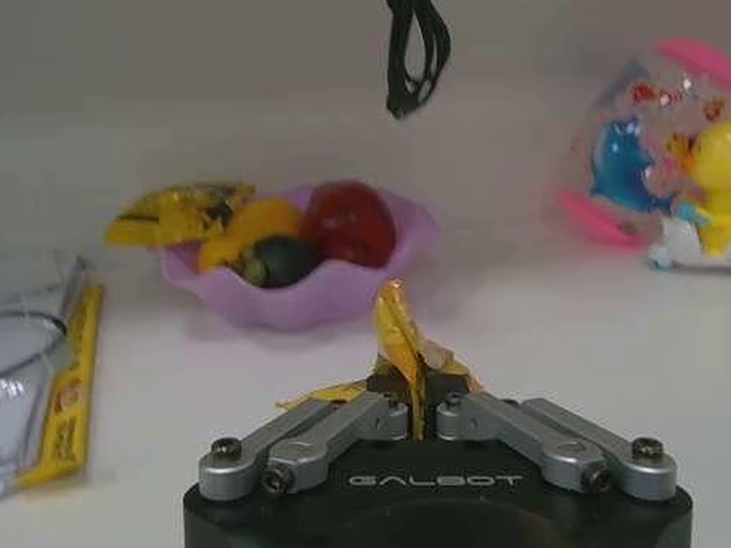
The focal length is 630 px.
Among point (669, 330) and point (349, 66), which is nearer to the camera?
point (669, 330)

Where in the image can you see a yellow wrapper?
(397, 323)

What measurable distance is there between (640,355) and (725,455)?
90mm

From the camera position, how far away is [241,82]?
53.2 cm

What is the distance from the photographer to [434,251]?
1.818ft

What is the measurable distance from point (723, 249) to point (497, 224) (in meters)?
0.21

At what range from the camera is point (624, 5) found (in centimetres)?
54.7

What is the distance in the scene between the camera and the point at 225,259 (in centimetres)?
45.0

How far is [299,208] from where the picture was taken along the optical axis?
21.01 inches

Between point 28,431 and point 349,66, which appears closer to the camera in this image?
point 28,431

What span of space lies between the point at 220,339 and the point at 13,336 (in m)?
0.13

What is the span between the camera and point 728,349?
1.253 feet

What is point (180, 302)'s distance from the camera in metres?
0.49

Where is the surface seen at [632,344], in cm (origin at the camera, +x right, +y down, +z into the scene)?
(16.8, 4.5, 39.3)

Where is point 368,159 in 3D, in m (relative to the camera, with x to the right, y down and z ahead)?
(0.003, -0.105, 0.572)

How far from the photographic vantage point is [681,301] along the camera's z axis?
1.451 ft

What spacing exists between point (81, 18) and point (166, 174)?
0.14 metres

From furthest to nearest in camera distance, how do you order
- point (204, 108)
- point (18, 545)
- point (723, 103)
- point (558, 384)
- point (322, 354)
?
point (204, 108)
point (723, 103)
point (322, 354)
point (558, 384)
point (18, 545)
